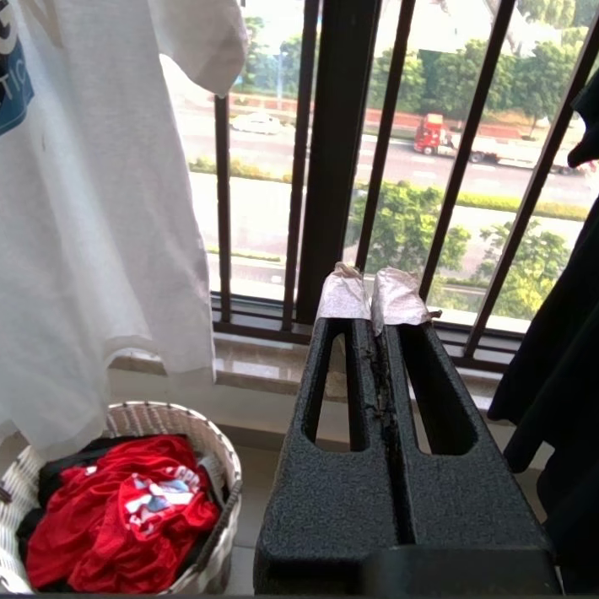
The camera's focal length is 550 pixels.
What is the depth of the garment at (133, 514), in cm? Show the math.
True size ≈ 25.7 cm
Opposite edges: (45, 514), (218, 514)
Apparent size = 218 − 45 = 173 px
Depth = focal length × true size ÷ apparent size = 550 × 25.7 ÷ 173 = 81.7 cm
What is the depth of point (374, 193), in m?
0.92
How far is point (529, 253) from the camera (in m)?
0.97
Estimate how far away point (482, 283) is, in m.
1.04
